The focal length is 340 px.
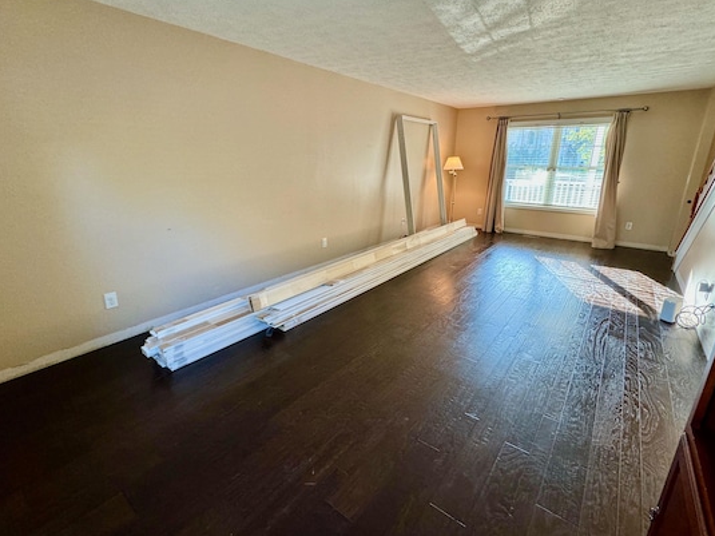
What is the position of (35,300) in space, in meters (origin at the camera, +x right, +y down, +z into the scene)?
(-2.03, 0.20, 2.13)

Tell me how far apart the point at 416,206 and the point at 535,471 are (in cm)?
478

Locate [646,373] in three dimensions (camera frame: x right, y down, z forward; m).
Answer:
(1.90, 0.69, 2.24)

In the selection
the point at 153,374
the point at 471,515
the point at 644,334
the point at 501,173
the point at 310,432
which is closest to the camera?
the point at 471,515

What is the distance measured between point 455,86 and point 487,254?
7.70 feet

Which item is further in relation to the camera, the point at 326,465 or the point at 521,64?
the point at 521,64

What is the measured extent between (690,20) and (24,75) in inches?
165

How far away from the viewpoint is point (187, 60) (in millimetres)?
2513

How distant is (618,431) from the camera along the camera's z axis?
177 cm

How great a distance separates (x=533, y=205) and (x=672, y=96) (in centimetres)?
226

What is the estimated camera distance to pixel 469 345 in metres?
2.55

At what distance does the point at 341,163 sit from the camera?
4.11 metres

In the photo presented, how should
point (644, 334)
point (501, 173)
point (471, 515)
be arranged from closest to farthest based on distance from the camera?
point (471, 515), point (644, 334), point (501, 173)

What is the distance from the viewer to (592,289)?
12.0ft

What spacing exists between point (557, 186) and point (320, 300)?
4.98 meters

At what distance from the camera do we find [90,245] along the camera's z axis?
229cm

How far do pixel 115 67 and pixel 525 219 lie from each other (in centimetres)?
625

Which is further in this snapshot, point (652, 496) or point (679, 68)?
point (679, 68)

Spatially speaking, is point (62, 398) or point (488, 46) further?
point (488, 46)

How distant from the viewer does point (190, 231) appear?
281cm

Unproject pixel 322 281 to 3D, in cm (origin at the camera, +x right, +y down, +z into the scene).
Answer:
(-35, 13, 343)

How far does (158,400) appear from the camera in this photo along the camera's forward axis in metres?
1.97

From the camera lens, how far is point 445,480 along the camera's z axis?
1.49 m
